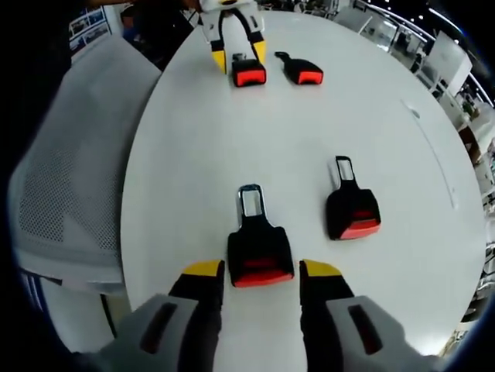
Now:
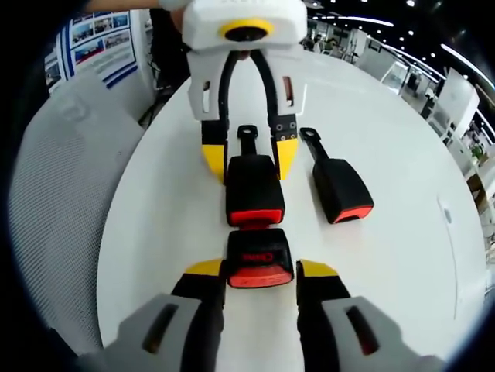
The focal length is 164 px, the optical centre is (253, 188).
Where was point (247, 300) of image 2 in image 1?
[251, 117]
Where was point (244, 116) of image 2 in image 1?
[235, 48]
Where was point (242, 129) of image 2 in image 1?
[235, 55]
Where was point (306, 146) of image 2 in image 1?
[279, 59]
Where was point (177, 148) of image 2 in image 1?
[192, 69]
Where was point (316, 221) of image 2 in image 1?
[288, 85]
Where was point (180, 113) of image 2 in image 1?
[187, 56]
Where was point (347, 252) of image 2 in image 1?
[313, 99]
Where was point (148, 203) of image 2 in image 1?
[177, 94]
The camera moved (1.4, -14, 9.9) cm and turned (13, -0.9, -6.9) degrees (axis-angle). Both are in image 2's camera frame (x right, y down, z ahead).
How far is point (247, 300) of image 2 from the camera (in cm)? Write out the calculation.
In image 1: (251, 117)
Lens distortion: too large to triangulate
Depth by eye ≈ 11.6 cm
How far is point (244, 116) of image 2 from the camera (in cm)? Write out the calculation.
In image 1: (235, 48)
Lens distortion: too large to triangulate
Depth by eye ≈ 26.0 cm
